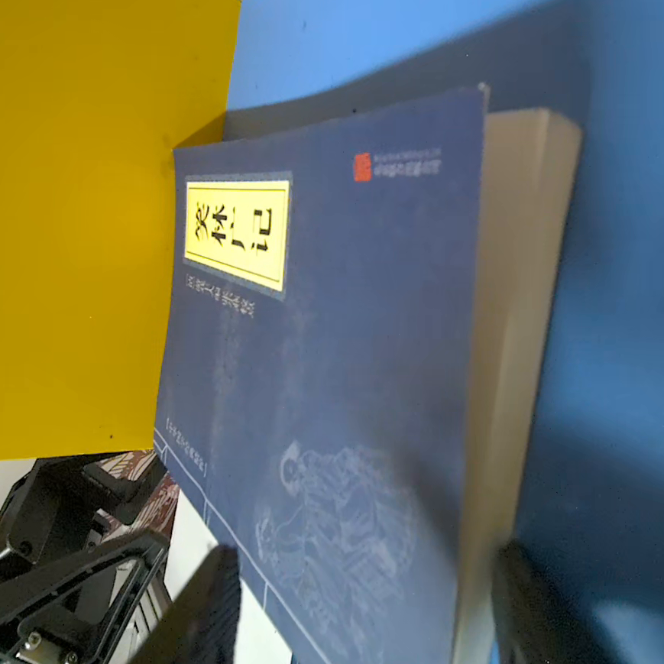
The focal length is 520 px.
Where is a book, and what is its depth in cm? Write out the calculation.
Pixel: (368, 240)
Endpoints: (290, 649), (384, 109)
Span in pixels = √((384 - 290)² + (649 - 109)²) = 548 px
Physical span ≈ 12.8 cm
Distance = focal length · physical span / span in pixels = 520 · 12.8 / 548 = 12.1 cm
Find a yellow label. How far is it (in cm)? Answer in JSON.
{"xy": [236, 228], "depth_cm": 17.5}
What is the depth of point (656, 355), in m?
0.081
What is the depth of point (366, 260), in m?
0.115
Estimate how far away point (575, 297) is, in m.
0.093
